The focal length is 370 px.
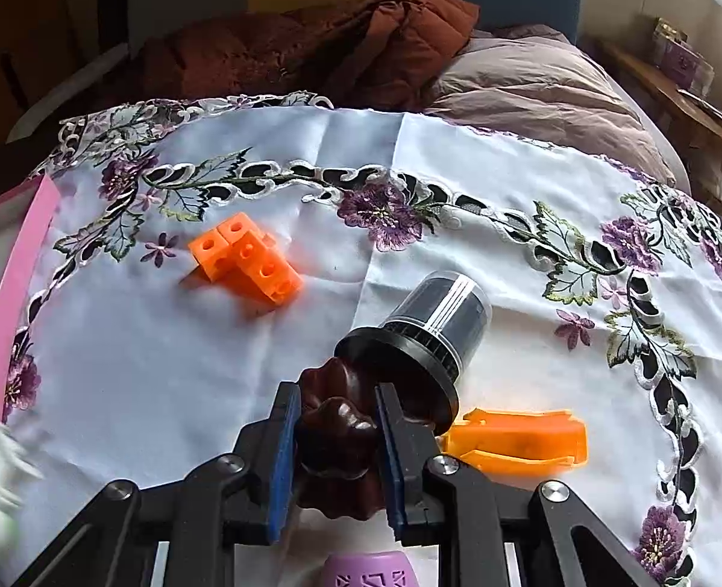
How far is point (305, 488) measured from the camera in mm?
111

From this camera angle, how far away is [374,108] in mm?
471

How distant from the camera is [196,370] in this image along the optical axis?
0.572ft

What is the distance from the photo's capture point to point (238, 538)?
6.1 centimetres

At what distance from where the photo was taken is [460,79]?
1.485 feet

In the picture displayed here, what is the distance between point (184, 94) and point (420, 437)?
0.573m

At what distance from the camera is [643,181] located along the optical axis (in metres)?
0.305

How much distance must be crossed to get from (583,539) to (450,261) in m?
0.185

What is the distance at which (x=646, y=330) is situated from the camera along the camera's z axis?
0.657ft

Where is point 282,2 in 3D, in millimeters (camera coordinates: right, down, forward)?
(-159, -650, 622)

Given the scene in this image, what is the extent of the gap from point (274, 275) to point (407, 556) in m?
0.152

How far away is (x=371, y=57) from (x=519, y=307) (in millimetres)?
436

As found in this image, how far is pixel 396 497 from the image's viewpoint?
71 mm

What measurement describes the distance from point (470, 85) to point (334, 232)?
36.7 cm

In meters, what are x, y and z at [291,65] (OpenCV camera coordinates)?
(-0.099, -0.346, 0.478)

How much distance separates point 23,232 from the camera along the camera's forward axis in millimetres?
191

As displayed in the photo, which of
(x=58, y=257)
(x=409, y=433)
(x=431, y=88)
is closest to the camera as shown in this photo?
(x=409, y=433)

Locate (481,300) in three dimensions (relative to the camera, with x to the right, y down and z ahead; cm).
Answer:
(5.7, 0.3, 16.8)

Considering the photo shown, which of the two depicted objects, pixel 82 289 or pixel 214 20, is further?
pixel 214 20

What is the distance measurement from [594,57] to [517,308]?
1.087 m

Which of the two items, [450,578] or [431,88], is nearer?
[450,578]

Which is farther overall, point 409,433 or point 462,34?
point 462,34

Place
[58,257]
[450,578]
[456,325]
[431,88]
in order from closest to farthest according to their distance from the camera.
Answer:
[450,578] → [456,325] → [58,257] → [431,88]
